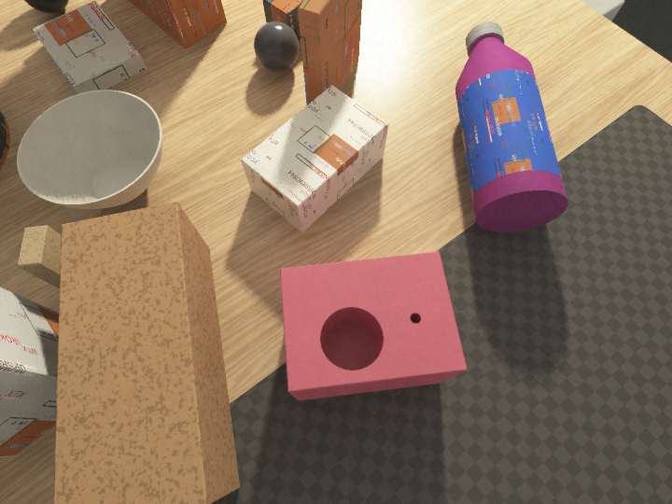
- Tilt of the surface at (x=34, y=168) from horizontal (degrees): 67
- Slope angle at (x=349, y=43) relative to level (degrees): 90
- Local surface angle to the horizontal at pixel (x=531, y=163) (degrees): 2
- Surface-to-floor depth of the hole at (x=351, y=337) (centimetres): 3.4
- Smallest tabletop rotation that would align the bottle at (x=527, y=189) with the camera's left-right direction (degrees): 90
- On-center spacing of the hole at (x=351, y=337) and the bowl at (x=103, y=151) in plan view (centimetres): 22.7
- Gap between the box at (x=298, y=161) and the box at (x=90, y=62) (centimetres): 16.7
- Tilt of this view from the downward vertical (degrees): 24
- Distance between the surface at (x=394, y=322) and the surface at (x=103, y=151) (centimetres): 27.1
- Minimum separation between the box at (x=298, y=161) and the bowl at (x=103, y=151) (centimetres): 5.5
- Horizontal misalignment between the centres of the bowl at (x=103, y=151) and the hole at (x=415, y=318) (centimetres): 25.0
